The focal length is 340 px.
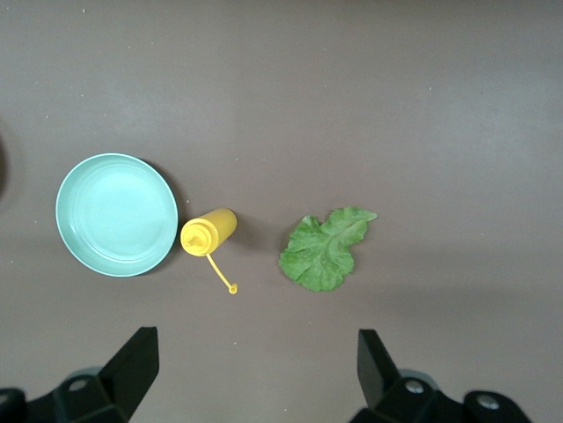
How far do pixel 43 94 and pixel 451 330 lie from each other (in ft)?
2.529

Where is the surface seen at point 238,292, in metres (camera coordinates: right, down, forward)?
(-0.076, 0.133, 0.574)

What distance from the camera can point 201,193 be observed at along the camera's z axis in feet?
1.812

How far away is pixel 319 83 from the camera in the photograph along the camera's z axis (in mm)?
521

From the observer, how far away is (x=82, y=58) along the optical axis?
0.530 meters

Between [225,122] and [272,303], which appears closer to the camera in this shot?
[225,122]

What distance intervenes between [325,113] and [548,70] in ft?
1.104

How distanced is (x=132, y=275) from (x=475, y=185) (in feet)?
1.854

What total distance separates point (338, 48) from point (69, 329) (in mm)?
651

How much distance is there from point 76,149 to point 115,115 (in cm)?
8.9

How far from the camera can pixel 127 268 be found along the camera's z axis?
1.822 ft

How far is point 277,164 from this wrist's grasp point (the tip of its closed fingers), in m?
0.401

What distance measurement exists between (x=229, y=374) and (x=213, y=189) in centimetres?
32.7

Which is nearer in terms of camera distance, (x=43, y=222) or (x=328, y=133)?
(x=328, y=133)

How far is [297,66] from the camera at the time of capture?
51.9 cm

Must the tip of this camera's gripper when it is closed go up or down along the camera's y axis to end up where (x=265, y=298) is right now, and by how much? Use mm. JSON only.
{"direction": "down", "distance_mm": 84}

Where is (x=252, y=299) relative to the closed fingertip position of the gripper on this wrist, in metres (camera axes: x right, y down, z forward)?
(-0.041, 0.086, 0.411)

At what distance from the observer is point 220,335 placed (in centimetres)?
58.6

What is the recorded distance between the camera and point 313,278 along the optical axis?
0.557 metres

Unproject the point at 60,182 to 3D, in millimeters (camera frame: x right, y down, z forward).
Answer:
(-371, -50, 561)

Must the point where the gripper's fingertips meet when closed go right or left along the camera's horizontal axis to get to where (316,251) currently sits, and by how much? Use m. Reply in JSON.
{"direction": "right", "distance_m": 0.063}

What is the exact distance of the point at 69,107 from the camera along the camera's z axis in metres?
0.542

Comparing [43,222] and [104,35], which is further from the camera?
[43,222]

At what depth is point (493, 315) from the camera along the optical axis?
559 millimetres

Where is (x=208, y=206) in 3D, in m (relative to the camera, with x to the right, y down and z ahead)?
(-0.123, -0.010, 0.555)
